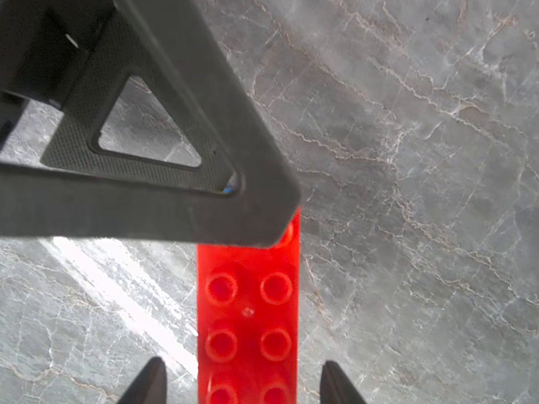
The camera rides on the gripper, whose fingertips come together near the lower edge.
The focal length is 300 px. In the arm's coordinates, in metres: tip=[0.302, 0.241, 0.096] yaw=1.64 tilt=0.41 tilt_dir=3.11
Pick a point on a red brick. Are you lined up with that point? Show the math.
Red brick: at (247, 318)
Where the gripper would land: (243, 378)
Error right in the picture ≈ 0.001 m
Error up in the picture ≈ 0.021 m
Picture right, in the arm's axes = (cos(yaw), sin(yaw)) = (cos(1.64), sin(1.64)) = (-0.069, 0.998)
Picture up, in the arm's axes = (-sin(yaw), cos(yaw)) = (-0.998, -0.069)
Move = error right × picture right + error up × picture up = 0.001 × (-0.069, 0.998) + 0.021 × (-0.998, -0.069) = (-0.021, 0.000) m
Target = tip + move = (0.302, 0.241) + (-0.021, 0.000) = (0.281, 0.241) m
Length of the move = √((-0.021)² + 0.000²) = 0.021 m
Lined up (within 0.02 m)? 0.021 ≥ 0.02, so no
